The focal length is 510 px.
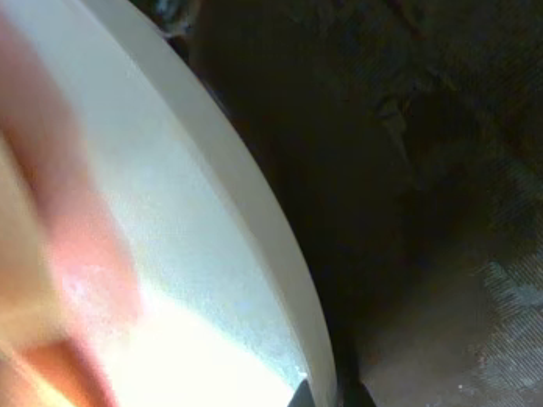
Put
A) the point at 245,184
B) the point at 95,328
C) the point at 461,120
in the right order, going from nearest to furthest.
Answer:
the point at 461,120, the point at 245,184, the point at 95,328

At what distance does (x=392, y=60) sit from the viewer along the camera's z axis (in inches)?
2.74

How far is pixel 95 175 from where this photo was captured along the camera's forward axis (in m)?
0.104

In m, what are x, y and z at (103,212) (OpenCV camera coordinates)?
(-0.033, 0.002, 0.107)

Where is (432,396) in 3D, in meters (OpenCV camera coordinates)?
(0.030, 0.036, 0.090)

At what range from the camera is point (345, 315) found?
0.092 m

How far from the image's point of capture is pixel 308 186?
8.5 cm

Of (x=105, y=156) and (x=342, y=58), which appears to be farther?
(x=105, y=156)

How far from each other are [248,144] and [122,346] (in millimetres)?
61

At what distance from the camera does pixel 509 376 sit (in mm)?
81

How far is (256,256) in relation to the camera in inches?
3.71

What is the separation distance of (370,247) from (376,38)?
0.110ft

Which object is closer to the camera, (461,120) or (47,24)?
(461,120)

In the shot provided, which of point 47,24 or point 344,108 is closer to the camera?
point 344,108

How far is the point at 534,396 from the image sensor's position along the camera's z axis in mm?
80

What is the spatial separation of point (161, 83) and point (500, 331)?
0.232 ft

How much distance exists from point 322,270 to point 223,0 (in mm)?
47

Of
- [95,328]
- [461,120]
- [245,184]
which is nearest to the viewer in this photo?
[461,120]

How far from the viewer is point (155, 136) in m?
0.095

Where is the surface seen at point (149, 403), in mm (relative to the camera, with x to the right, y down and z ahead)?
(-29, 47, 122)

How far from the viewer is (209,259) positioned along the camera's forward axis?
10.0 cm

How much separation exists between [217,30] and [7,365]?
0.103 m

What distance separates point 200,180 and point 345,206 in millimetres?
28
